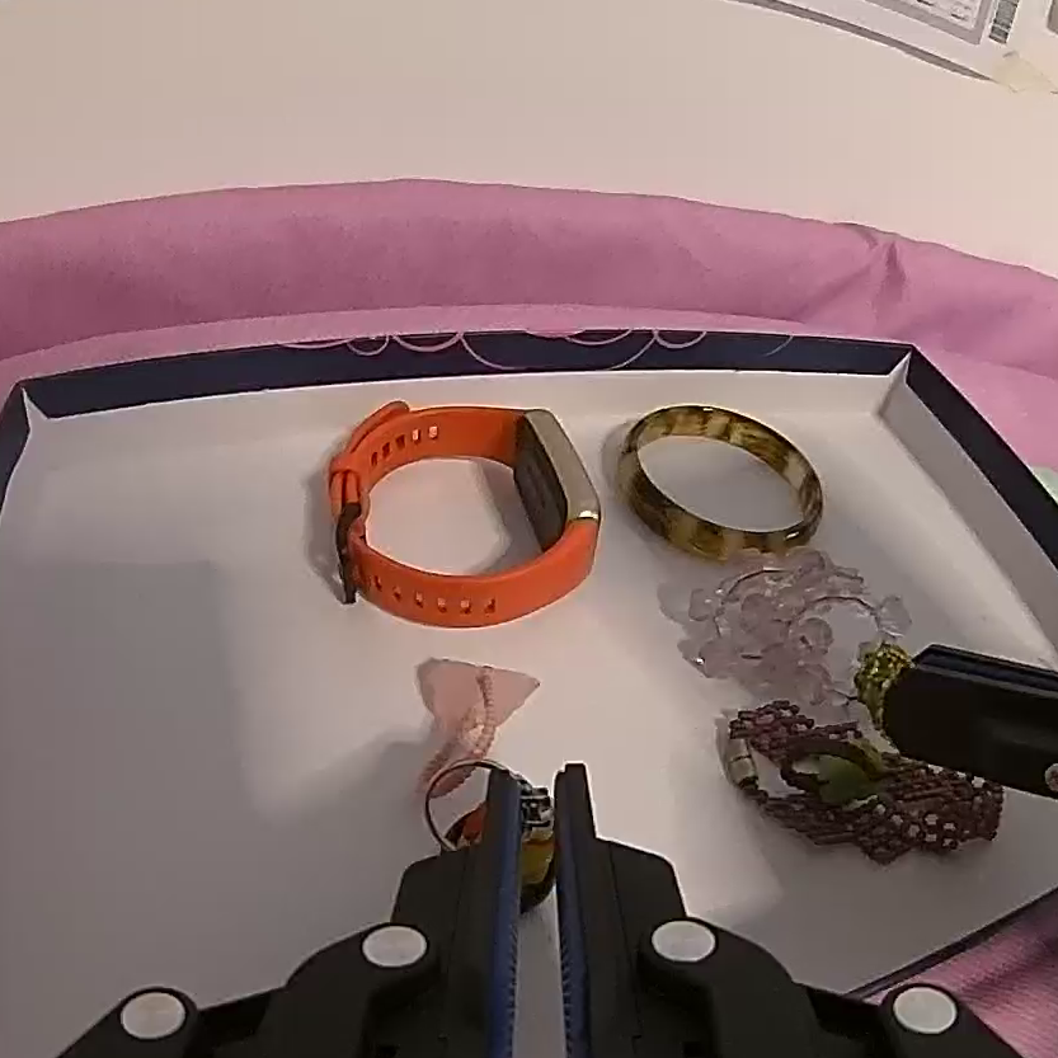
required jaw opening for the orange watch at pixel 554,487: 6.1 cm
depth reading for the orange watch at pixel 554,487: 18.5 cm
